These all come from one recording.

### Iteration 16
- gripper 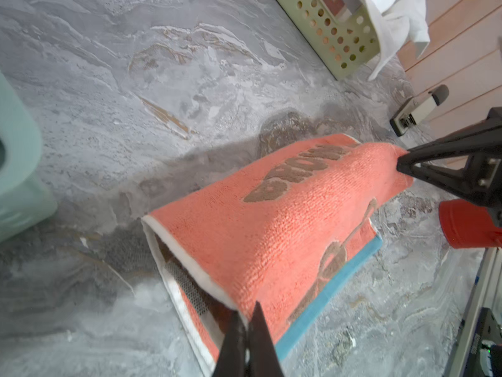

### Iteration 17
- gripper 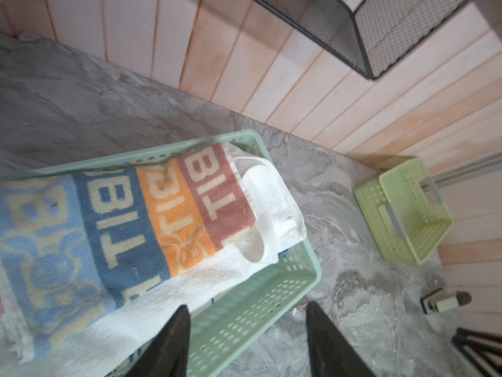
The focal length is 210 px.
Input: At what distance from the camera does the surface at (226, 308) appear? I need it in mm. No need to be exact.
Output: About 327 mm
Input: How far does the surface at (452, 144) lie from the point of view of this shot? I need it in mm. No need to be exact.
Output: About 621 mm
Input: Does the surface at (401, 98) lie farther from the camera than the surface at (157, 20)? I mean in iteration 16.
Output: Yes
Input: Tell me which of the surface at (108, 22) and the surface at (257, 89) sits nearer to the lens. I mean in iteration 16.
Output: The surface at (108, 22)
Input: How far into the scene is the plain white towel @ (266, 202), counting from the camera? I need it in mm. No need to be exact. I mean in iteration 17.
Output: About 317 mm
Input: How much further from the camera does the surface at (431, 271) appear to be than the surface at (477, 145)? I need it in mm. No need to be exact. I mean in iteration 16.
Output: About 165 mm
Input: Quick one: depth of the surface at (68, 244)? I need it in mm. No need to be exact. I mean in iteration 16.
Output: About 136 mm
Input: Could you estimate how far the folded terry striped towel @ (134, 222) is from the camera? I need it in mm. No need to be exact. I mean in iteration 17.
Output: About 242 mm
